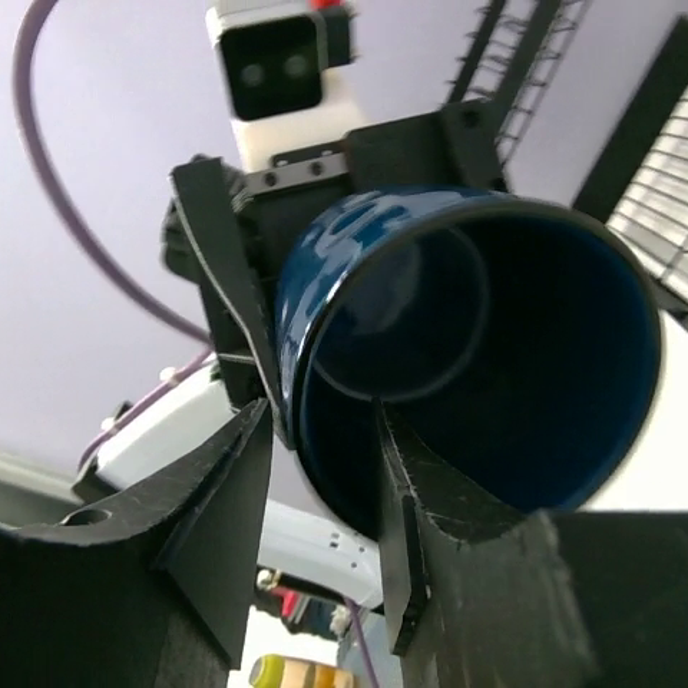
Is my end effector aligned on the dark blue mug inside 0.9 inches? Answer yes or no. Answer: No
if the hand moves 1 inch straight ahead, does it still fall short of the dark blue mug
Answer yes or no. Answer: Yes
